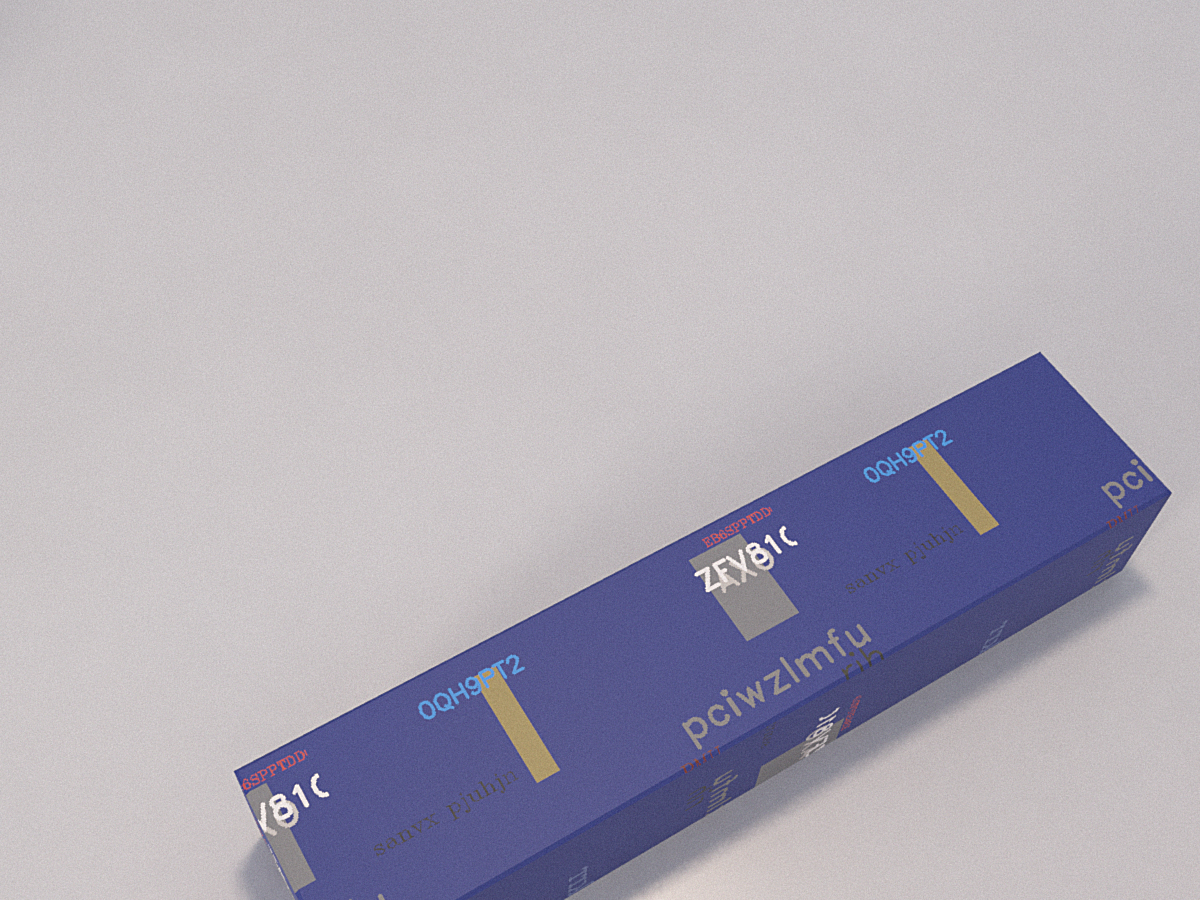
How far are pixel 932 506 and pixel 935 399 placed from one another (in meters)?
0.065

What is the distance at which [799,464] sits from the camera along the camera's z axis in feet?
1.205

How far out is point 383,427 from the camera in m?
0.369

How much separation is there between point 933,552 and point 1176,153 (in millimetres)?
178

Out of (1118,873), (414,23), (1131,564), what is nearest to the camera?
(1118,873)

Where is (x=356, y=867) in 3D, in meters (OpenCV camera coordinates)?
(-0.043, 0.074, 0.275)

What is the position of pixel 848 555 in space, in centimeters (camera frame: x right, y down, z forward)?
(5.0, 2.1, 31.3)

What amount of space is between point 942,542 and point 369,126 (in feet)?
0.663

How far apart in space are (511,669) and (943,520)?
94mm

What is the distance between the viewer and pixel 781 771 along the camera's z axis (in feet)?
1.062

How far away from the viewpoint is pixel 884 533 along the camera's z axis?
31.6 centimetres

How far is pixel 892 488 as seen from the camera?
323 mm

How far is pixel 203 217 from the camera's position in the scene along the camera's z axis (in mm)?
404

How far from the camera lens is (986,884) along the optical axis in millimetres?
313

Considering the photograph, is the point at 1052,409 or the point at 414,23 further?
the point at 414,23

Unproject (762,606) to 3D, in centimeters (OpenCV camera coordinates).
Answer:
(3.2, 3.1, 30.6)

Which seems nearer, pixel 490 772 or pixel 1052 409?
pixel 490 772

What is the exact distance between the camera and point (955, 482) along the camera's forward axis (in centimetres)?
32.4

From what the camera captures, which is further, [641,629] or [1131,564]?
[1131,564]

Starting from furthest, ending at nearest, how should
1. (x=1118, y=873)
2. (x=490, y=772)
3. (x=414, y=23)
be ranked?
1. (x=414, y=23)
2. (x=1118, y=873)
3. (x=490, y=772)

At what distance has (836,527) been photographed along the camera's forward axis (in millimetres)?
317

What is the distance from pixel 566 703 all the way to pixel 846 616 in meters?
0.058

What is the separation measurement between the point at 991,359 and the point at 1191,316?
0.056 meters
